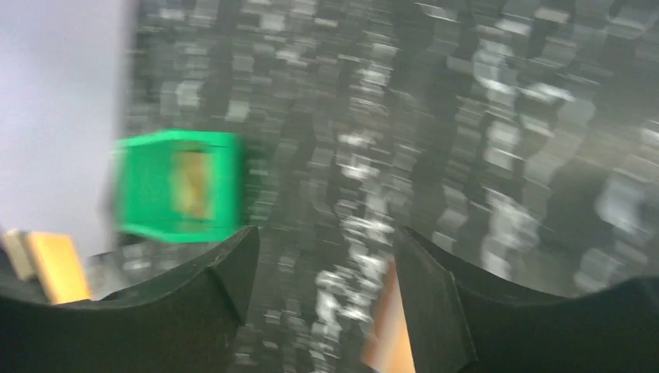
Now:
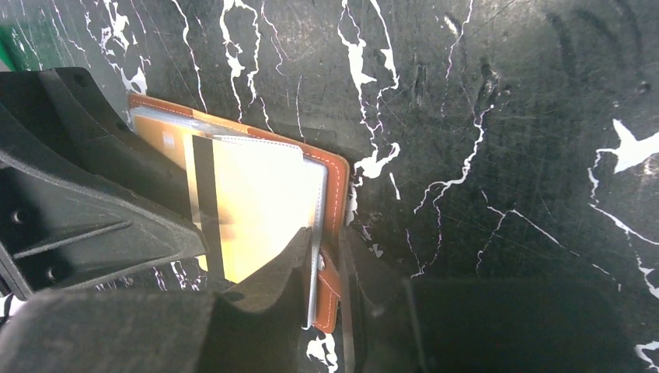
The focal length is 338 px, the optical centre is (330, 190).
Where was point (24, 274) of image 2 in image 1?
out of view
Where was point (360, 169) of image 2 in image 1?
out of view
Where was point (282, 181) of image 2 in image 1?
out of view
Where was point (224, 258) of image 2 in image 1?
out of view
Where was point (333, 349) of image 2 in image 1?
out of view
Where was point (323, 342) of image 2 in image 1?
out of view
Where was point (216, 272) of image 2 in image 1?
out of view
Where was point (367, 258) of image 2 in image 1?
on the gripper
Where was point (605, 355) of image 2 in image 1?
on the gripper
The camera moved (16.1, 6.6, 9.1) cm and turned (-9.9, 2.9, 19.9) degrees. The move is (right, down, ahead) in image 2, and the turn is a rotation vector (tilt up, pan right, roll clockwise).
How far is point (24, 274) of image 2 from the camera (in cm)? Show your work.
In image 1: out of view, so can't triangulate
Depth by eye ≈ 14.7 cm
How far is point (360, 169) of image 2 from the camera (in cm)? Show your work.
In image 1: out of view, so can't triangulate
Depth by eye ≈ 13.9 cm
